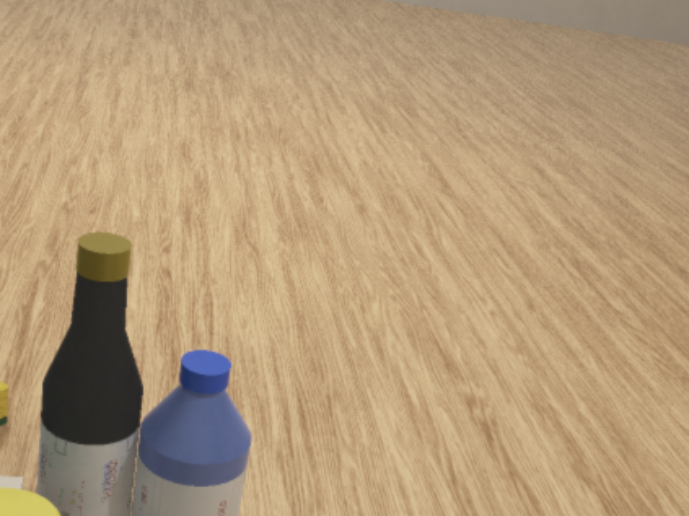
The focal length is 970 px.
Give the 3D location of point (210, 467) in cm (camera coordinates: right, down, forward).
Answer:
(-7.9, 12.4, 56.1)

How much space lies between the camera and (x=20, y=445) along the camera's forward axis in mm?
724

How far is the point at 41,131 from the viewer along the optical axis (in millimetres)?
1452

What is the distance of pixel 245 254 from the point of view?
1.155m

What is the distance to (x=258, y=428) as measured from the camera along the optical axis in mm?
811

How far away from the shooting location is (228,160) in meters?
1.482

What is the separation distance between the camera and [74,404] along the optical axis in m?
0.541

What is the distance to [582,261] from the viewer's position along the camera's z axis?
1347 mm

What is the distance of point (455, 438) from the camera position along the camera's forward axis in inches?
33.78

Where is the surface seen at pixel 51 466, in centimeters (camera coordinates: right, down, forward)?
(-17.5, 12.4, 56.1)

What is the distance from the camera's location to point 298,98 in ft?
6.315
